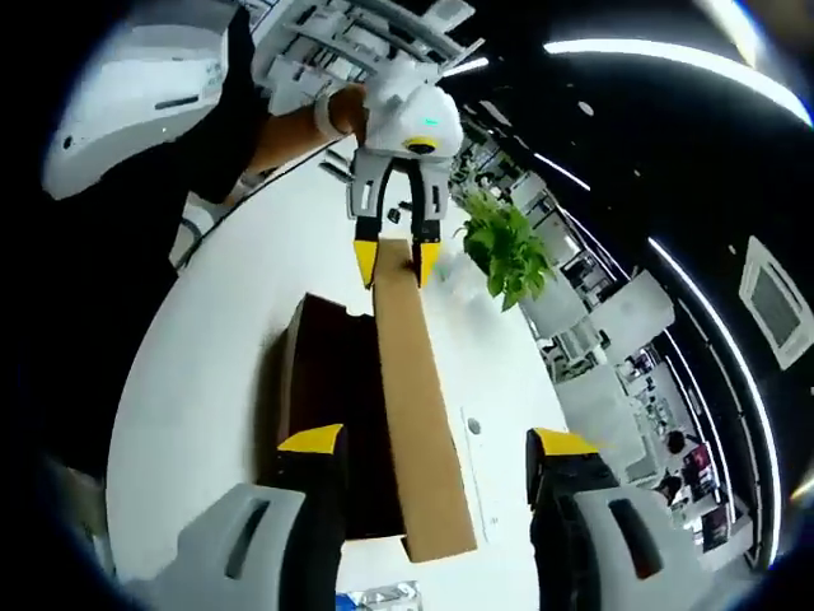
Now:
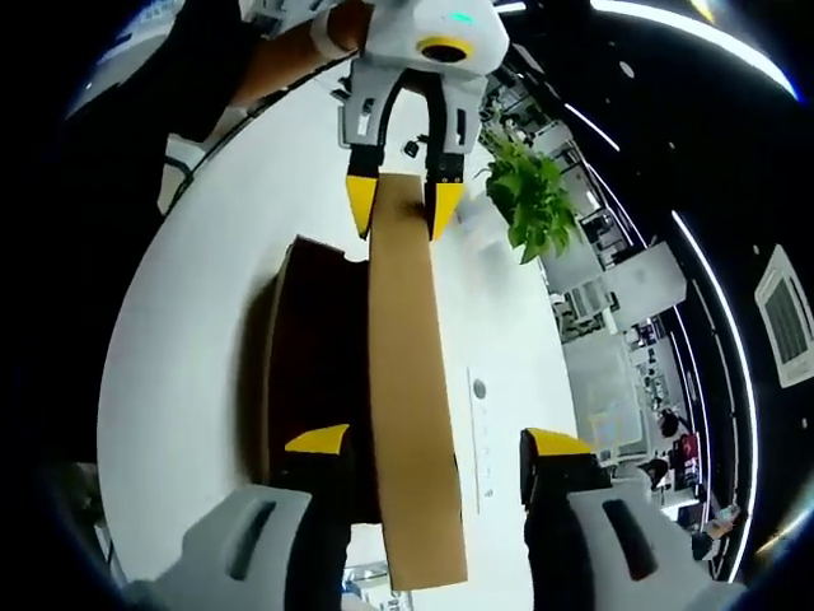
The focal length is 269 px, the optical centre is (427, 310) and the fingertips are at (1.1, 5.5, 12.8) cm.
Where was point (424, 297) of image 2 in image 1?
[420, 329]
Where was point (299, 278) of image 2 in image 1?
[310, 328]
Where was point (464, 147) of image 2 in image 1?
[439, 213]
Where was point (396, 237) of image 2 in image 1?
[395, 286]
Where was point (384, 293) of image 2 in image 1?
[389, 327]
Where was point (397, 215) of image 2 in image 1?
[394, 270]
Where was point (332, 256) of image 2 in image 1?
[336, 310]
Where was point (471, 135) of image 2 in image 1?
[444, 204]
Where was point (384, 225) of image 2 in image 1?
[385, 278]
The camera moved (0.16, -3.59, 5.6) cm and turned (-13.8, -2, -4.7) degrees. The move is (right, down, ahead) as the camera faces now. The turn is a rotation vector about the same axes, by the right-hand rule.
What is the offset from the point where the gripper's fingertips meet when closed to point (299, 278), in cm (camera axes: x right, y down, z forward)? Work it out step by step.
Same point in image 1: (310, 328)
Lens distortion: too large to triangulate
Depth by eye ~ 25.2 cm
Right of the camera ~ -13.1 cm
Down from the camera ~ -3.3 cm
Offset = (right, down, depth) - fingertips = (-13.1, -3.3, 25.2) - (1.1, 5.5, 12.8) = (-14.2, -8.8, 12.4) cm
Would the fingertips close on that exact spot? no
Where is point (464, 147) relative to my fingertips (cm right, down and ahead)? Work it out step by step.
Same point in image 1: (439, 213)
Lens distortion: too large to triangulate
Depth by eye ~ 16.7 cm
Right of the camera ~ 2.7 cm
Down from the camera ~ -11.8 cm
Offset = (right, down, depth) - fingertips = (2.7, -11.8, 16.7) - (1.1, 5.5, 12.8) = (1.6, -17.3, 3.9) cm
Would the fingertips close on that exact spot? no
